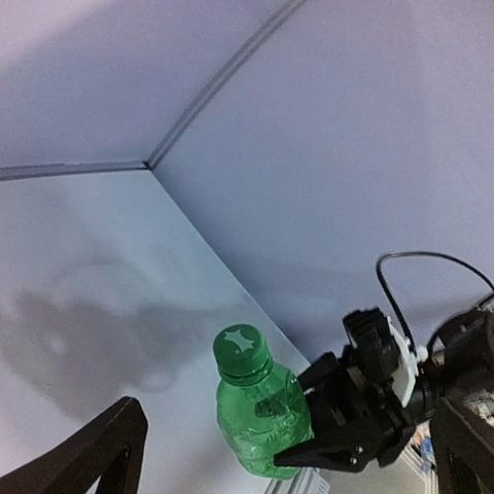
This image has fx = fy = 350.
Would the hand remain short of the green bottle following a 0.1 meters forward move along its axis? True or false?
false
What's the remaining forward stroke to the small dark green plastic cap in m?
About 0.073 meters.
Are the gripper and the green bottle aligned to within 0.04 meters? True or false?
false
